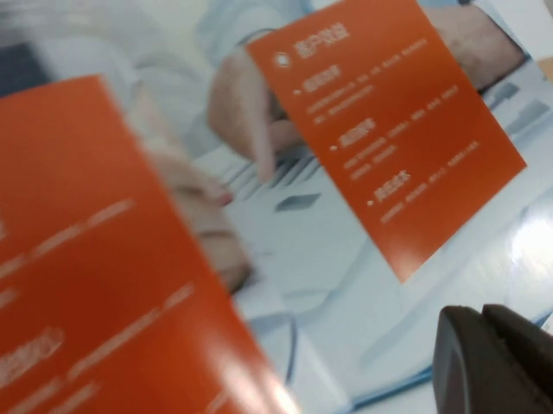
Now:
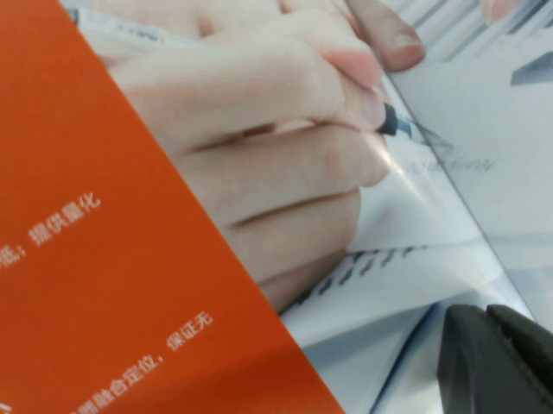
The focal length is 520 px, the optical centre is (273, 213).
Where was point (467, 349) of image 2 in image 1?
on the gripper
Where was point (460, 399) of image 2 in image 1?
on the gripper
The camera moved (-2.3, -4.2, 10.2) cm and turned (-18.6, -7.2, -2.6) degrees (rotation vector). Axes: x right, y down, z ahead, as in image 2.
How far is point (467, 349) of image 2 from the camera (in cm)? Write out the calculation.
In image 1: it moves with the camera, so can't triangulate
Depth ≈ 9.1 cm
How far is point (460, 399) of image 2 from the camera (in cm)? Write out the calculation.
In image 1: it moves with the camera, so can't triangulate
Depth ≈ 9.8 cm
